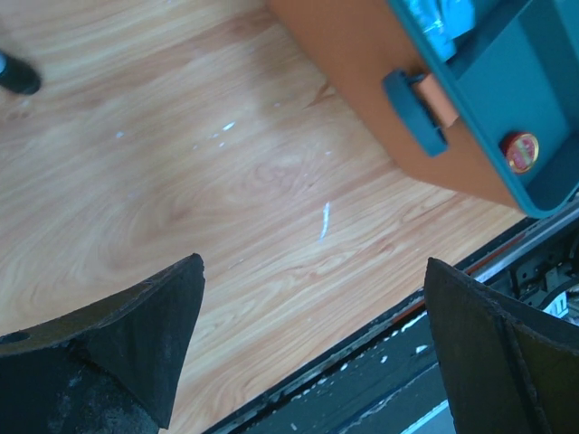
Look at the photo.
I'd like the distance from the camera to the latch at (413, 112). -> 176 millimetres
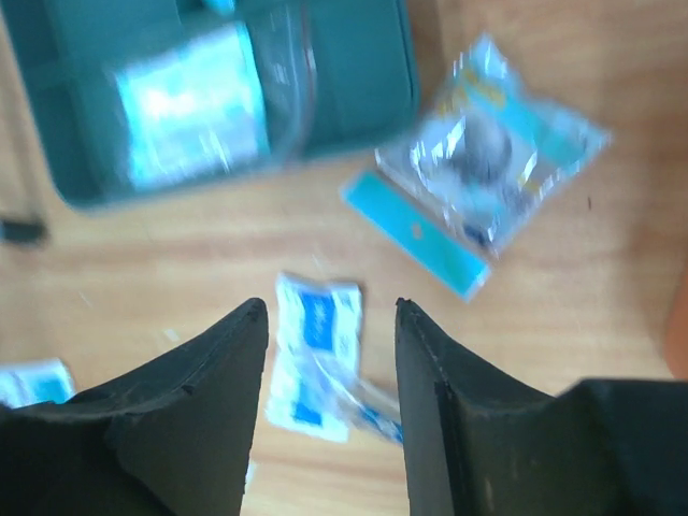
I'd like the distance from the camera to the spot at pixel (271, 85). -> 234 millimetres
